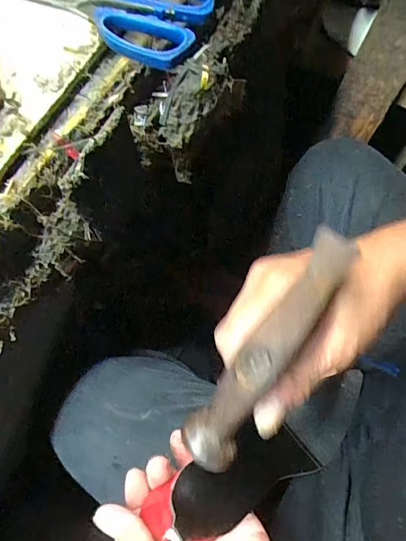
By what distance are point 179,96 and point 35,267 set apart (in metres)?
0.175

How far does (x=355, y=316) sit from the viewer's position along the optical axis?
233 millimetres

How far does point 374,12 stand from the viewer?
0.678m

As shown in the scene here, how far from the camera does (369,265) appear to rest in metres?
0.244

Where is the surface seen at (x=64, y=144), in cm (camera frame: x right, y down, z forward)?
(-9.4, -8.6, 29.0)

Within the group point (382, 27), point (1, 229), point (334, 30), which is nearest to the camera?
point (1, 229)

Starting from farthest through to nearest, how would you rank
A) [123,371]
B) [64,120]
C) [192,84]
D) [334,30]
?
[334,30] → [123,371] → [192,84] → [64,120]

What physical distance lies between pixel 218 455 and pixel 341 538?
0.172 meters

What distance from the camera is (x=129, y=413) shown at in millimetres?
359

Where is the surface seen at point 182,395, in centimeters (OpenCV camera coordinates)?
(-1.9, 11.8, 39.1)

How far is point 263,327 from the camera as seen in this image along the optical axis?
0.713 ft

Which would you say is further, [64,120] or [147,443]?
[147,443]

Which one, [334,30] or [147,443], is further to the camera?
[334,30]

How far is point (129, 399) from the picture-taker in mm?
366

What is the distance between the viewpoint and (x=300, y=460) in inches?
14.05

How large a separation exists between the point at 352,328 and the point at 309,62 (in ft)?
1.859

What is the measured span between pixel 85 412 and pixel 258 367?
8.03 inches

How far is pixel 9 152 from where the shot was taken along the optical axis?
10.77 inches

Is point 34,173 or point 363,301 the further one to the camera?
point 34,173

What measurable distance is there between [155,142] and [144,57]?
0.227ft

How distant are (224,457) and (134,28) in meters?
0.305

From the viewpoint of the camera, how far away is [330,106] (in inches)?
26.79

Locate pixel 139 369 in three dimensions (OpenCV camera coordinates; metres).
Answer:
(-0.061, 0.096, 0.401)
